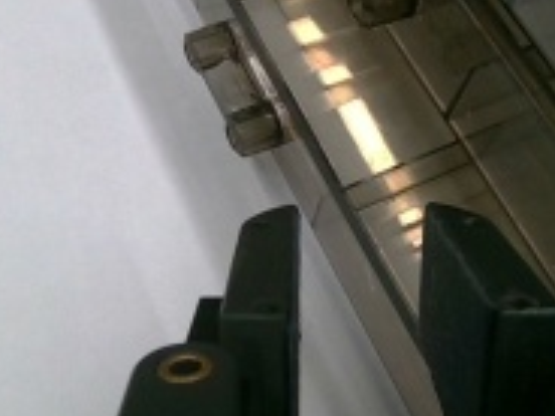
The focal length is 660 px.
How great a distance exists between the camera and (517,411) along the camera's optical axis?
7.2 centimetres

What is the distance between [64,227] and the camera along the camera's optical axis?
16.0 centimetres

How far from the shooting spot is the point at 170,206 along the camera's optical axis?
0.164 meters

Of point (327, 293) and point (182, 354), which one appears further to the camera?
point (327, 293)

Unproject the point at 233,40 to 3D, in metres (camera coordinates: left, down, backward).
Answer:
(0.010, -0.041, -0.160)

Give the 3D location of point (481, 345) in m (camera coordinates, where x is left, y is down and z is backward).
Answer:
(-0.023, 0.015, -0.073)

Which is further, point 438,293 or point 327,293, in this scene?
point 327,293

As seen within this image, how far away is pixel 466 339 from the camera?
0.077 m

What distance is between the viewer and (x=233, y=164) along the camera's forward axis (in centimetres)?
17.0

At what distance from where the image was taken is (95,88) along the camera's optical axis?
0.577ft

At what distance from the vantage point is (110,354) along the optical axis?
14.9 centimetres

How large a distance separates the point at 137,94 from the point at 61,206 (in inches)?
1.43

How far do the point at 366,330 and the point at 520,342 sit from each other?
0.085 m

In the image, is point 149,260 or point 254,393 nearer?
point 254,393

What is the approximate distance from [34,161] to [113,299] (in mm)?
42

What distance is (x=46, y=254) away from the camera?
0.157 metres

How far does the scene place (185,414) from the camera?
0.061 meters

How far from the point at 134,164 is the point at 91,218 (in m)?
0.018

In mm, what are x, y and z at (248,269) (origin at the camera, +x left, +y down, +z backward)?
(3, 8, -81)

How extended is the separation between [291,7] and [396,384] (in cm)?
10.8
